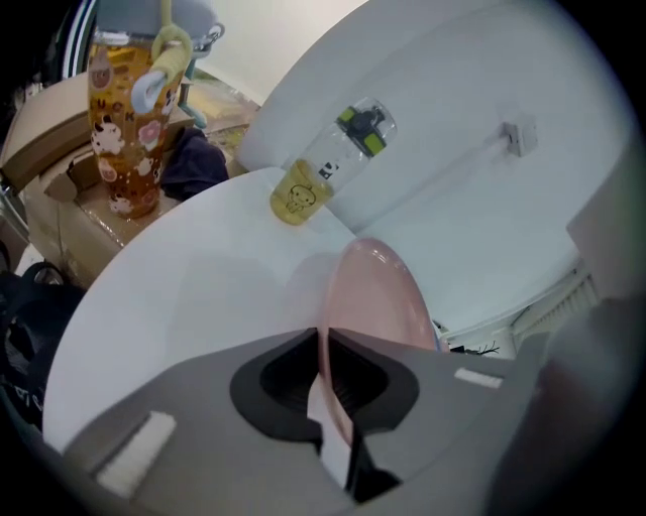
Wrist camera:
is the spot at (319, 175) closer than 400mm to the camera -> Yes
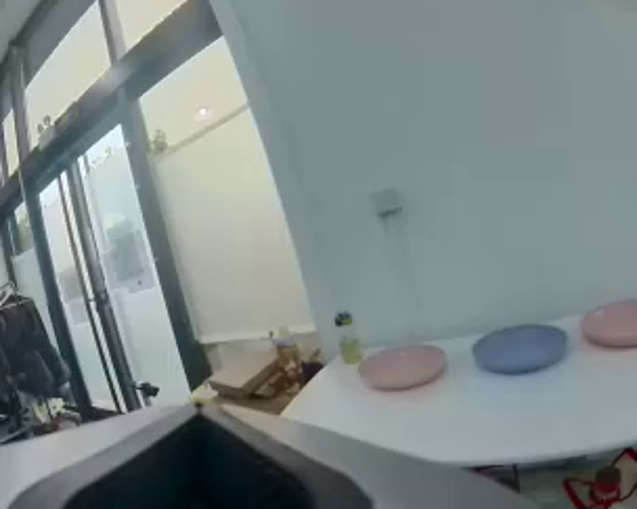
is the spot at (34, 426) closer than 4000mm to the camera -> Yes
